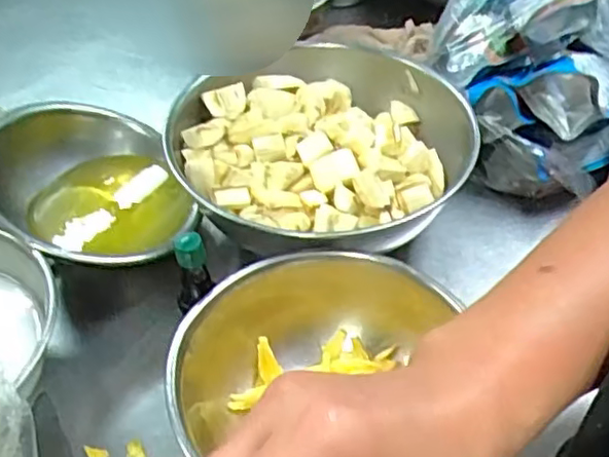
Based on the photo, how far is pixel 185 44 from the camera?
39.80 inches

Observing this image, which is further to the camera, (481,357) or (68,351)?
(68,351)

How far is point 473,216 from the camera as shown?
0.528 m

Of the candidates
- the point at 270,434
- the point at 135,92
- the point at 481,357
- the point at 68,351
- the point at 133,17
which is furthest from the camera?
the point at 133,17

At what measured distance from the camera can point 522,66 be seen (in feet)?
1.752

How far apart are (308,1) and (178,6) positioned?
207 millimetres

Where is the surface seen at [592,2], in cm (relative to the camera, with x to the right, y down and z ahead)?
(21.0, -16.5, 48.9)

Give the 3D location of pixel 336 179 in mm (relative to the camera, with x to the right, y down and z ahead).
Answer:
(23, -34, 469)

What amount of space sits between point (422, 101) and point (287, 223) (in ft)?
0.550

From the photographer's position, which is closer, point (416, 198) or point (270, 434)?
point (270, 434)

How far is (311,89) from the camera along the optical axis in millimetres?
530

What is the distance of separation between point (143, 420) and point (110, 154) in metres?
0.221

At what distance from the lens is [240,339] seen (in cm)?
42.5

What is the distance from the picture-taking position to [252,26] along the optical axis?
91.0 centimetres

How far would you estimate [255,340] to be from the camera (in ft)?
1.392

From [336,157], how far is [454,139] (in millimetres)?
133

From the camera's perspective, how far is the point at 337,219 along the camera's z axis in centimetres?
46.2

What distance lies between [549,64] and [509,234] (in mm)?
136

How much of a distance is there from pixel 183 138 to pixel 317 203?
11.4 centimetres

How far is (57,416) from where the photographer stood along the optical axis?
0.420 meters

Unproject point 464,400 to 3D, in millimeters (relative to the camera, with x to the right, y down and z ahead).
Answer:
(57, 61, 235)

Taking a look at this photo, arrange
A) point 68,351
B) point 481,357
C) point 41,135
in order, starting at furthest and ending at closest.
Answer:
point 41,135, point 68,351, point 481,357

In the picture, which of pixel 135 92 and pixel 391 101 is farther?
pixel 135 92
